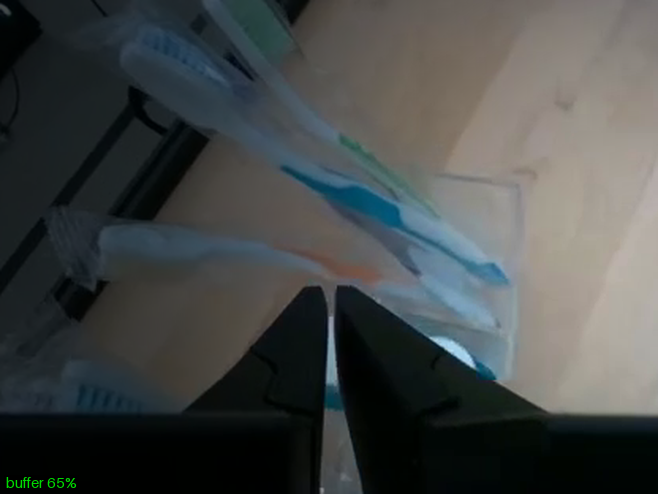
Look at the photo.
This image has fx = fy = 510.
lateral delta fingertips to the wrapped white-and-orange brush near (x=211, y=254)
left by 3.0cm
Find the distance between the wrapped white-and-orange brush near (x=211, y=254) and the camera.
about 15.6cm
